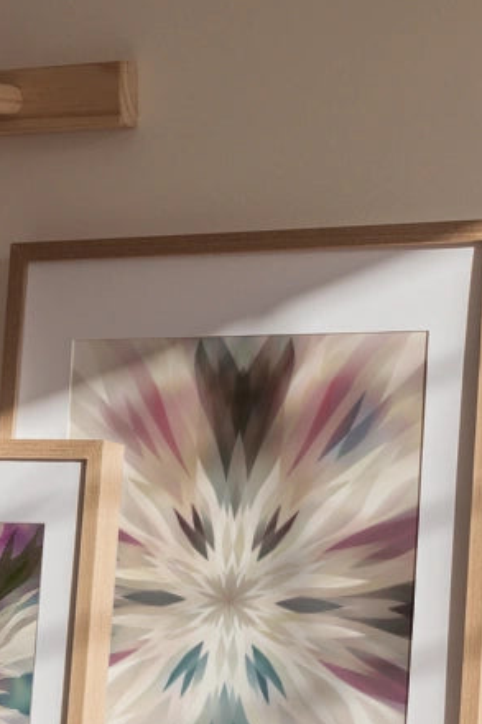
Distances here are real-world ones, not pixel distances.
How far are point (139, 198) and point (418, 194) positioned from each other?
31 centimetres

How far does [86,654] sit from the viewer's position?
170 cm

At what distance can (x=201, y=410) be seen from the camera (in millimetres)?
1774

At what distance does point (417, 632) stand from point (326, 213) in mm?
420

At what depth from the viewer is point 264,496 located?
5.67 ft

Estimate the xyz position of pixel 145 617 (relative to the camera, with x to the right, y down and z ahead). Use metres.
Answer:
(-0.09, 0.25, 1.76)

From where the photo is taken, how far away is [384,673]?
1.64m

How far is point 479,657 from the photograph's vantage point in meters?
1.59

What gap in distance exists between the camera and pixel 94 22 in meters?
1.92

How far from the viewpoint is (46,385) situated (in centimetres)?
186

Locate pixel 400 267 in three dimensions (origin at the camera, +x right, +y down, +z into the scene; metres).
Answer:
(0.15, -0.09, 1.70)

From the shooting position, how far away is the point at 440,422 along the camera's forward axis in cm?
166

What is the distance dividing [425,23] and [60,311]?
1.52ft

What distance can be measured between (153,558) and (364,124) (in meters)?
0.46

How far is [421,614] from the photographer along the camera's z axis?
163cm

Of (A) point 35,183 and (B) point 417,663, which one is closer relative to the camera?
(B) point 417,663

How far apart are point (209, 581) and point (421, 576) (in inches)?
8.6

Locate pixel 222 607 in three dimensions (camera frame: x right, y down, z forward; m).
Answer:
(-0.02, 0.23, 1.73)

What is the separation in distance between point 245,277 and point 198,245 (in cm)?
6
